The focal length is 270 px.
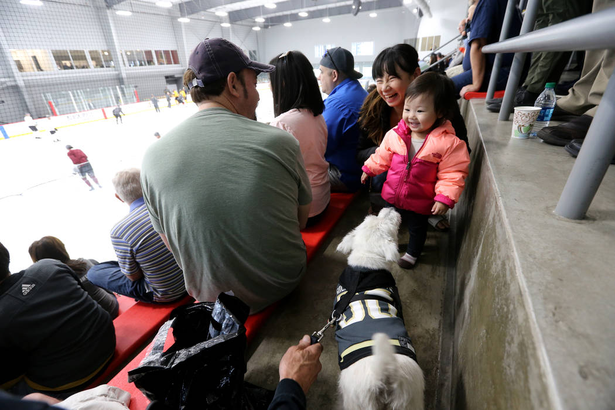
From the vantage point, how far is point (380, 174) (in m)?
1.81

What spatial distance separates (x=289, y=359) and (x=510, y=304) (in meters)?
0.61

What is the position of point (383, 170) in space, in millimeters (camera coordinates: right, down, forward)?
(427, -195, 1503)

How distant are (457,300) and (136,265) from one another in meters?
1.59

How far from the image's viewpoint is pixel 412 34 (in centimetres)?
1557

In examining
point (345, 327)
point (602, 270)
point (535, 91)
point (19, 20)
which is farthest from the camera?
point (19, 20)

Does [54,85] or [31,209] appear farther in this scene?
[54,85]

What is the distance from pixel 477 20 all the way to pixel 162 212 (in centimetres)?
249

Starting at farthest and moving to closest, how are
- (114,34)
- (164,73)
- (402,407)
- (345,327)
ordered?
(164,73)
(114,34)
(345,327)
(402,407)

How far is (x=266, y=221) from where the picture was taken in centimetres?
101

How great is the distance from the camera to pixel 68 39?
9.94m

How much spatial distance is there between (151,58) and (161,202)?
52.9 feet

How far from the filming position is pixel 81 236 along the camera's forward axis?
5043 mm

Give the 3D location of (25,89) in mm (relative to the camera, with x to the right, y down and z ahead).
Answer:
(-9409, -3859, 8969)

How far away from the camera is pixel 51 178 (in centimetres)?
729

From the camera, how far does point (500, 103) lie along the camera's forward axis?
174 centimetres

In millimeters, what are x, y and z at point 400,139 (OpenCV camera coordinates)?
(473, -333, 1369)

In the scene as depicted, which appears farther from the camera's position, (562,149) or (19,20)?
(19,20)

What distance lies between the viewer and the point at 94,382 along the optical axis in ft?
4.59

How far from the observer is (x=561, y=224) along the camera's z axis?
568 millimetres

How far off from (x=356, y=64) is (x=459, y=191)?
59.0 ft

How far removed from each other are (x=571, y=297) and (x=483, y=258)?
360mm

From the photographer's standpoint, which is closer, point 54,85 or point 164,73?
point 54,85
